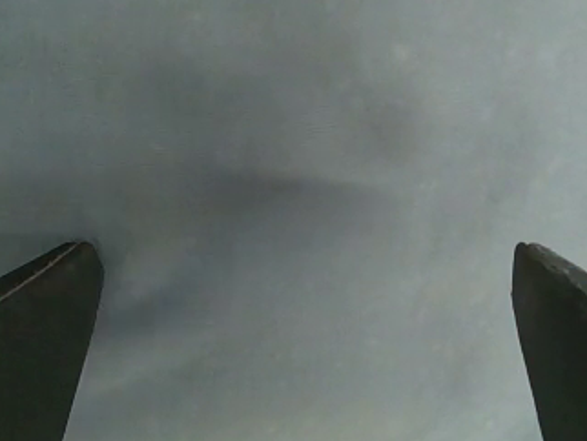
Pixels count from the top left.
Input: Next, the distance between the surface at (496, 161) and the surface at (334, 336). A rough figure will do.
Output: 6 centimeters
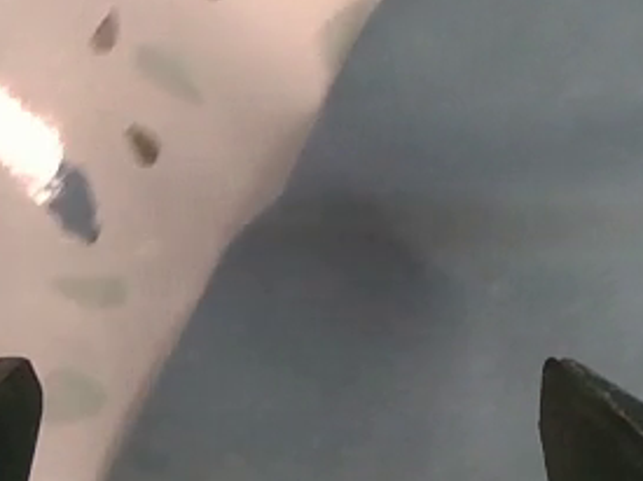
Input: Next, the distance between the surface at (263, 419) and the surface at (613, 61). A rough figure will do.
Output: 10 centimeters
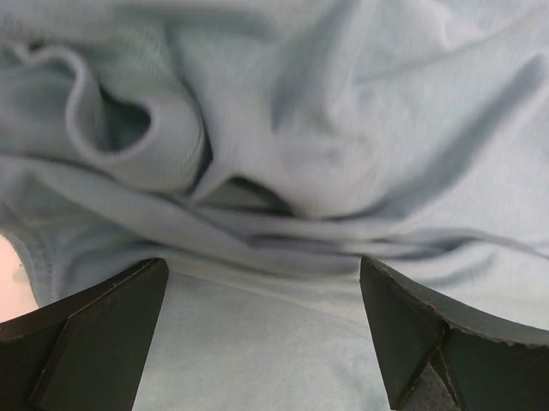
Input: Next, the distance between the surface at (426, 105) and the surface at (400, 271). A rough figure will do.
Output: 10 centimeters
